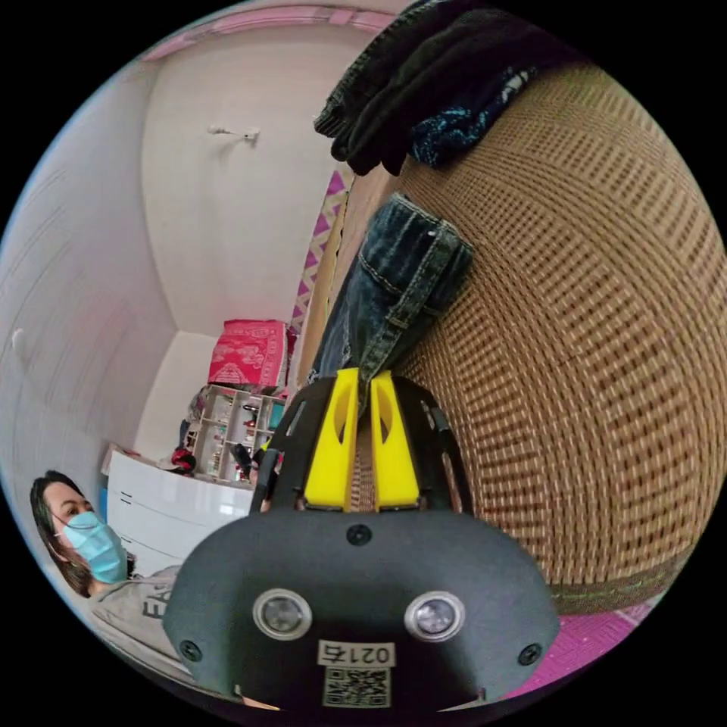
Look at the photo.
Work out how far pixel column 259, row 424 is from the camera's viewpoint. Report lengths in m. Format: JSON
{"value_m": 2.60}
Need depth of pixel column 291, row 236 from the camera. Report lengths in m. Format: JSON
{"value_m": 1.72}
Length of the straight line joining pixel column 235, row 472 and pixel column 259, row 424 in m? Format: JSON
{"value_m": 0.72}
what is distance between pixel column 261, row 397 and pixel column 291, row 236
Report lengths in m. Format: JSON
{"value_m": 1.98}
